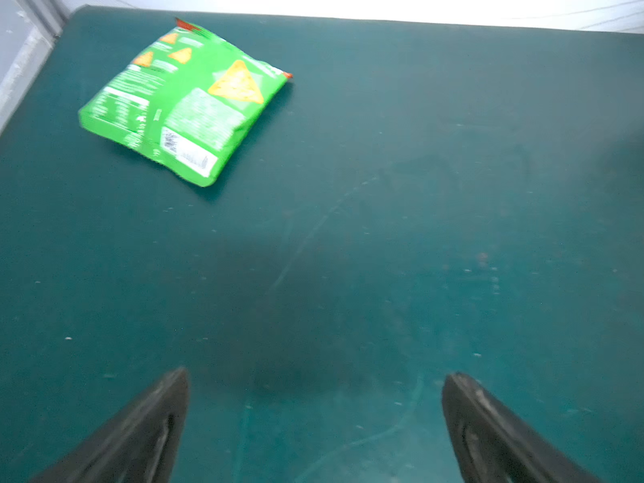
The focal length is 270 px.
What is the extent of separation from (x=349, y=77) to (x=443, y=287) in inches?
8.35

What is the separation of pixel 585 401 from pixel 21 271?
0.382 m

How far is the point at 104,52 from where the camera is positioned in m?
0.268

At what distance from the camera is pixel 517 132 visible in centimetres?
26.0

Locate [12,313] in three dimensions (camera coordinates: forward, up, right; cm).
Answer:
(17.3, -4.4, -20.2)

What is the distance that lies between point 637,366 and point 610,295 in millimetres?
45

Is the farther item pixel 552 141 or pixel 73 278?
pixel 552 141

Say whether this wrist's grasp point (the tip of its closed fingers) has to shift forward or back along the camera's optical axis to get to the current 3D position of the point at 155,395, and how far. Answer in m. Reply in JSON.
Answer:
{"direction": "back", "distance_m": 0.021}

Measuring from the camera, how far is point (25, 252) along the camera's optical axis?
0.187 metres

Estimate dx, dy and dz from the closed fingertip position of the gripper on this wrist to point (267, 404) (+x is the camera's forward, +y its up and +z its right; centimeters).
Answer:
(6.8, -4.4, -3.1)

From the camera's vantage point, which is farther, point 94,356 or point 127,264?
point 127,264

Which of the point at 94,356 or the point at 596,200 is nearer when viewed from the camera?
the point at 94,356

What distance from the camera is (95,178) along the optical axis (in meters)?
0.212

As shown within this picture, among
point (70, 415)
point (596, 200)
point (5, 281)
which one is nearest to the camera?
point (70, 415)

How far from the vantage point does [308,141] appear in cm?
23.9

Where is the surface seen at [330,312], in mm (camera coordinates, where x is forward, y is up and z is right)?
(186, -45, 5)

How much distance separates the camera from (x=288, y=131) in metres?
0.242

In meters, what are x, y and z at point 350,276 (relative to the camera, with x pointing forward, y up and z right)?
(0.196, -0.023, 0.020)

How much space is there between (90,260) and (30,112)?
16.0 centimetres

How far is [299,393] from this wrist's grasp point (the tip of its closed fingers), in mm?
82

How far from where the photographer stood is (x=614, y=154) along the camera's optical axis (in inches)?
10.12

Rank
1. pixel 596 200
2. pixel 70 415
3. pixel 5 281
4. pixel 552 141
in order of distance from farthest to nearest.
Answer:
1. pixel 552 141
2. pixel 596 200
3. pixel 5 281
4. pixel 70 415

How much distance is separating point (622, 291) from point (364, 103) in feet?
0.818

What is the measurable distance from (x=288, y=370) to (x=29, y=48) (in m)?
0.434

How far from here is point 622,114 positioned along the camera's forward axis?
0.280 metres

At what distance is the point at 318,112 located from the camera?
0.828 ft

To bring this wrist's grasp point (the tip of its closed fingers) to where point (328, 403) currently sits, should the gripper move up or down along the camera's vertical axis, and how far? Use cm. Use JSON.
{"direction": "down", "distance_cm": 4.4}
